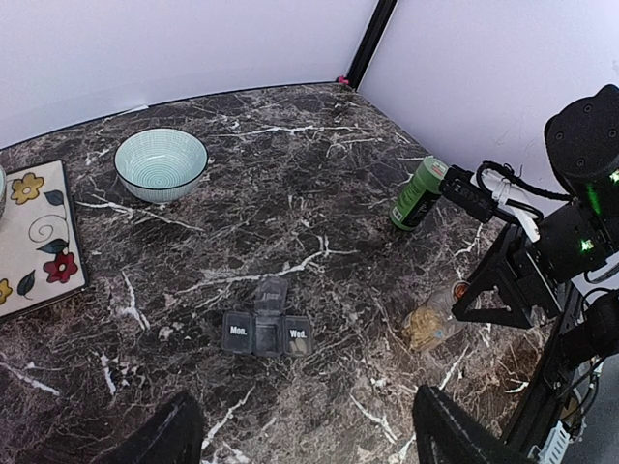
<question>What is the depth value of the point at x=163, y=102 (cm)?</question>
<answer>54.5 cm</answer>
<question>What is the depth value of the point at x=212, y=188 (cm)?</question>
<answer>42.4 cm</answer>
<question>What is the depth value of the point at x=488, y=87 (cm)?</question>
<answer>56.9 cm</answer>
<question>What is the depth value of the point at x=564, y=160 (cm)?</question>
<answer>14.9 cm</answer>
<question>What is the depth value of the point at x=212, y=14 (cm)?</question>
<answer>46.6 cm</answer>
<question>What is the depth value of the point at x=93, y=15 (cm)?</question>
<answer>33.9 cm</answer>
